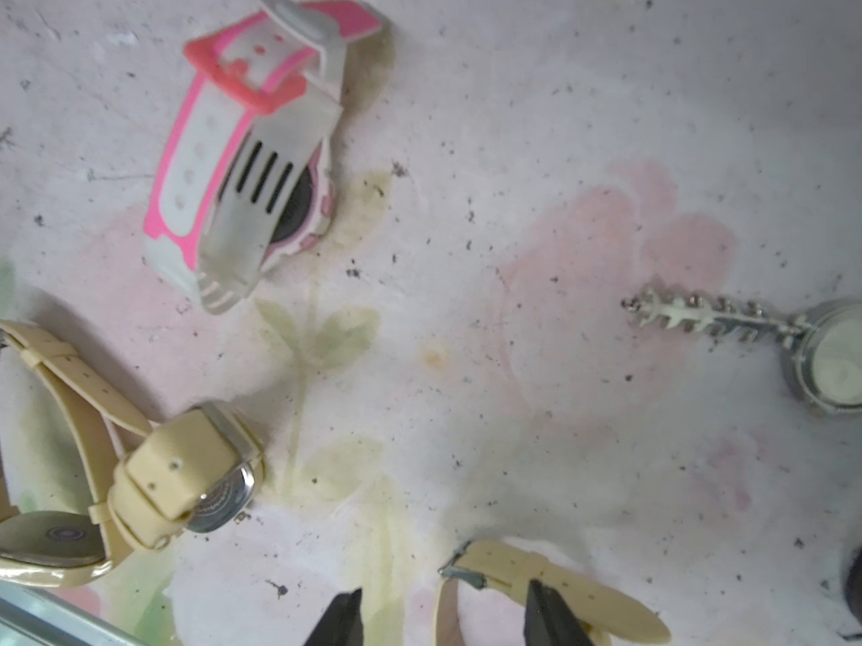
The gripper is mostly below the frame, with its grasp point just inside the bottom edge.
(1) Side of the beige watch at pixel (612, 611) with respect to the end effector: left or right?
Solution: I'm going with right.
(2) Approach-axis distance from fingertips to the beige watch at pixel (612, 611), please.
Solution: 1.2cm or so.
